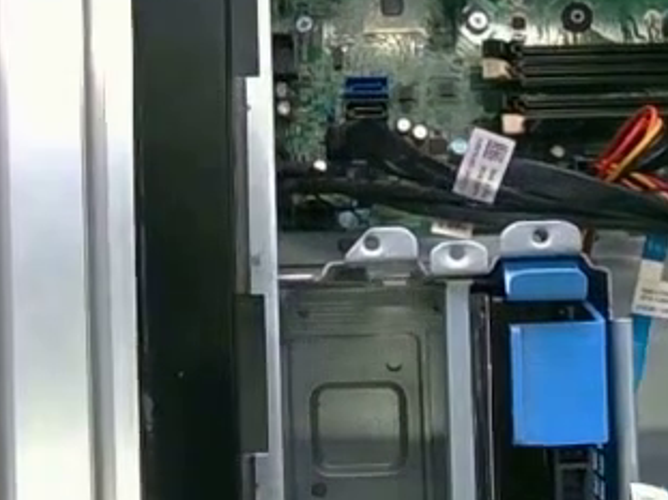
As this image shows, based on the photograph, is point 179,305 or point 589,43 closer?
point 179,305

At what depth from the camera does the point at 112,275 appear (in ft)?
1.14

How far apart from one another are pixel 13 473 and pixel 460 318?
0.24 metres

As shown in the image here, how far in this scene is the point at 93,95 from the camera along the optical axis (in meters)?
0.35

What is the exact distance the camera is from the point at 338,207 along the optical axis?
31.5 centimetres

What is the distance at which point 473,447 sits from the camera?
0.18 metres

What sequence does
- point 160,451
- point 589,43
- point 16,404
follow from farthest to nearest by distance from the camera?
point 16,404 > point 589,43 > point 160,451

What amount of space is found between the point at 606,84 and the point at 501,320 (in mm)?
163

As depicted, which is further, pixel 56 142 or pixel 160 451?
pixel 56 142

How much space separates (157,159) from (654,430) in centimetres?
24.2

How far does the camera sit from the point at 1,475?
347 mm

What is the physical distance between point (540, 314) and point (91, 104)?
234mm

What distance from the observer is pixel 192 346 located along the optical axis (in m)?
0.17

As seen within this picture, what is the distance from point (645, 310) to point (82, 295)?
21.6 centimetres

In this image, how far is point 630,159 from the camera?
10.07 inches

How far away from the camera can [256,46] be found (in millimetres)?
176

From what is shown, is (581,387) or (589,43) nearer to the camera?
(581,387)

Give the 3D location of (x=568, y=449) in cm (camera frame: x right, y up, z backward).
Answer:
(5.1, -4.4, -18.3)

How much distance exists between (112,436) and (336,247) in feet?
0.38

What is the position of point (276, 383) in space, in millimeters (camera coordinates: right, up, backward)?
(-11, -27, -172)

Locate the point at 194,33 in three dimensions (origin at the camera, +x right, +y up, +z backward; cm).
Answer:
(-2.7, 4.3, -17.0)

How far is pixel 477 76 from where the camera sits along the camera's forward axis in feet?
1.06

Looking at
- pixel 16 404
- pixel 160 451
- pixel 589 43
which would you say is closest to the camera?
pixel 160 451
